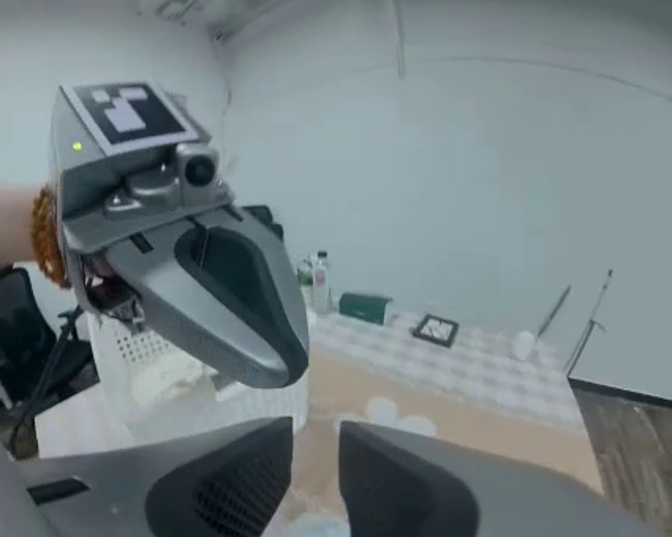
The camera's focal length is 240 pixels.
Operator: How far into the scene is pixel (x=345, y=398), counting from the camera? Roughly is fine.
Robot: Close to 41 centimetres.
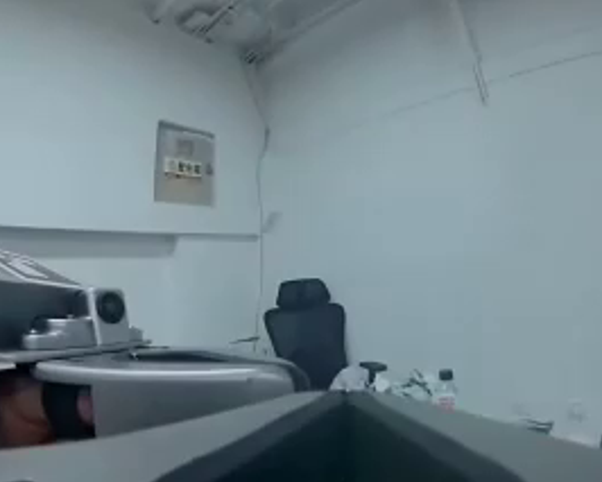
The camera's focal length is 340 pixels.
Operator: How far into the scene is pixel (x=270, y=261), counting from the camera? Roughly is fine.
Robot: Close to 255 centimetres.
